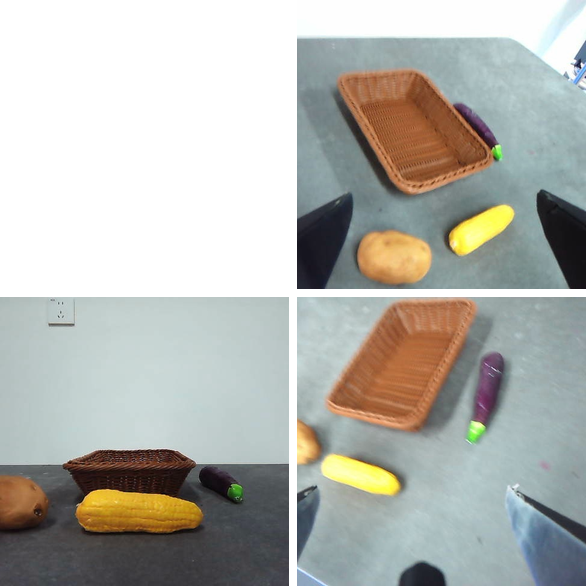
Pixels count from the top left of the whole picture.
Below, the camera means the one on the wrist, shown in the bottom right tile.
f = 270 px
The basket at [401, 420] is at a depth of 397 millimetres.
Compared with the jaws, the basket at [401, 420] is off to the left.
